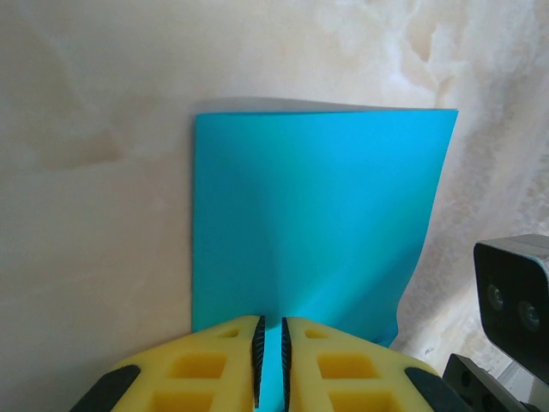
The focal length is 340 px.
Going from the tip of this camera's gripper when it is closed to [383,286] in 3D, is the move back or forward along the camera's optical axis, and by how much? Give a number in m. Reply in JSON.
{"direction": "forward", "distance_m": 0.038}

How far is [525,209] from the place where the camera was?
0.220 metres

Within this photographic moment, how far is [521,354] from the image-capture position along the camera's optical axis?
0.400 feet

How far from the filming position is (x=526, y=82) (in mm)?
142

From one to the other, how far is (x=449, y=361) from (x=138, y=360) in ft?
0.496

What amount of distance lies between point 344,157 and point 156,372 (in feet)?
0.213

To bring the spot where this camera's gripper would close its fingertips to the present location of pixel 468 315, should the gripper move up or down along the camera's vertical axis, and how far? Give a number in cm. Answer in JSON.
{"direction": "down", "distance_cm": 4.1}

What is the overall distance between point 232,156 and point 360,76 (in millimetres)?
39

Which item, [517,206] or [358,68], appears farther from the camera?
[517,206]

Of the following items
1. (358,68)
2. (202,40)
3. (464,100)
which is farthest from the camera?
(464,100)

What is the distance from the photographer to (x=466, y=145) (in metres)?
0.130

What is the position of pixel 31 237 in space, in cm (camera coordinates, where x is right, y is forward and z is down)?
(-3.7, 5.1, 0.4)

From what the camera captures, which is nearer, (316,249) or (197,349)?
(197,349)

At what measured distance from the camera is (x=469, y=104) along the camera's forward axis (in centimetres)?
11.9

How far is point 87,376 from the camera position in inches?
2.64

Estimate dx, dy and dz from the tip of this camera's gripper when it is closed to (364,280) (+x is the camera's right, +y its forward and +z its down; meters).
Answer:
(0.033, 0.026, -0.009)

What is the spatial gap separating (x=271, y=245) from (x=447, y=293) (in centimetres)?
14.7

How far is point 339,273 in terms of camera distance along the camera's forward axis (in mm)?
108

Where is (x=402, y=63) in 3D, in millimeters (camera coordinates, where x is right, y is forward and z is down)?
(35, 89, -38)

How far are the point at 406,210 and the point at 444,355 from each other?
0.574ft

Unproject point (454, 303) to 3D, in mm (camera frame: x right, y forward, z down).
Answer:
(112, 203, 57)

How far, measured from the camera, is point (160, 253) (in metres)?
0.067

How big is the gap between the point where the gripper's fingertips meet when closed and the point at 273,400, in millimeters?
36

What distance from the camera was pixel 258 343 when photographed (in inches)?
3.22

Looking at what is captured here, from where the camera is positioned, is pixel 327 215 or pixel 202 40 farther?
pixel 327 215

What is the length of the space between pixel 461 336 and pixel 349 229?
20.8 centimetres

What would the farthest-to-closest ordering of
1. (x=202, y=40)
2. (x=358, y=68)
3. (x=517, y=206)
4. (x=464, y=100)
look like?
(x=517, y=206), (x=464, y=100), (x=358, y=68), (x=202, y=40)
